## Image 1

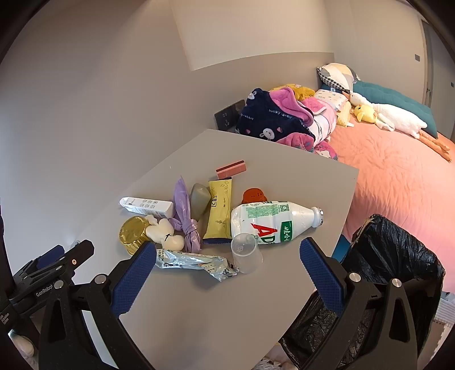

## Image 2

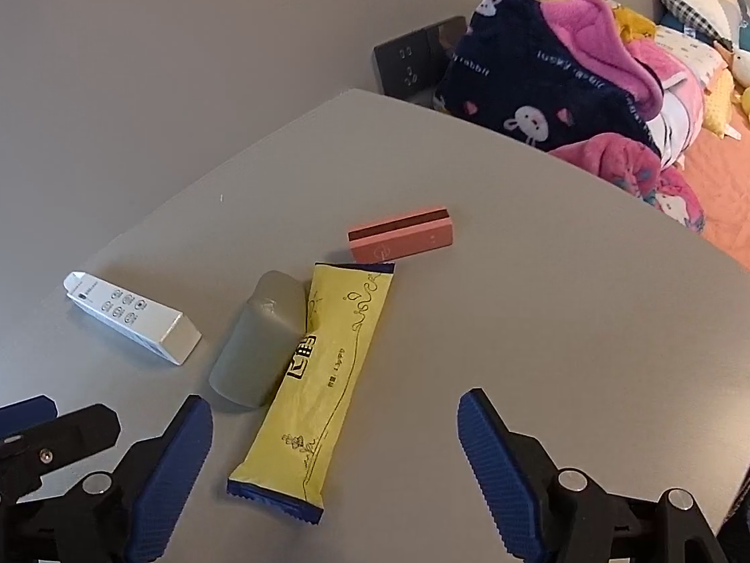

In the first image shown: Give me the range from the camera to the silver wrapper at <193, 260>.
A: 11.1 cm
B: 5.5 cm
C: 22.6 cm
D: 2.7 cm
C
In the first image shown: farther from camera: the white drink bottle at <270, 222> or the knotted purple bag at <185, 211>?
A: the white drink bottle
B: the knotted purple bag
B
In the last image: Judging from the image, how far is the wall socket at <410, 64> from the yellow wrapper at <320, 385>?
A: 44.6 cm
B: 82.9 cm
A
